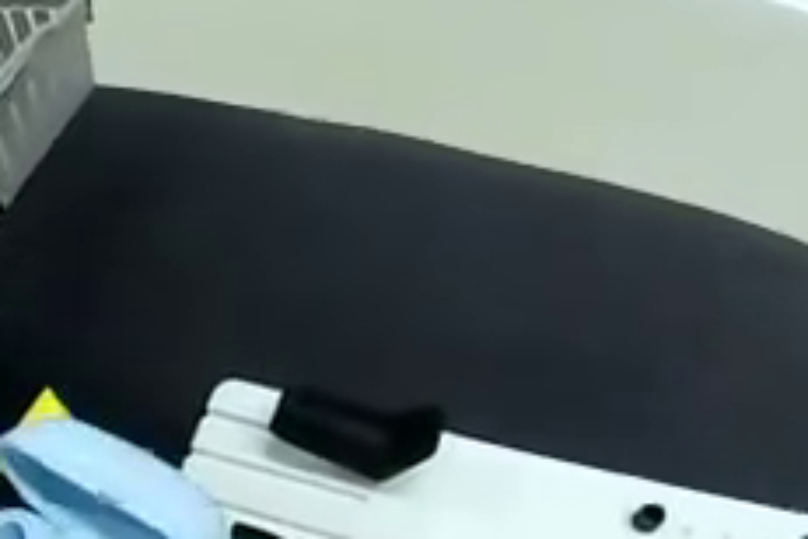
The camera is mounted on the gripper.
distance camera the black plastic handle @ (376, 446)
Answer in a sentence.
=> Looking through the camera, the black plastic handle @ (376, 446) is about 29.0 cm away.
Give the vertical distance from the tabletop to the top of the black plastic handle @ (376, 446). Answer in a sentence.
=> The top of the black plastic handle @ (376, 446) is 3.9 cm above the tabletop.
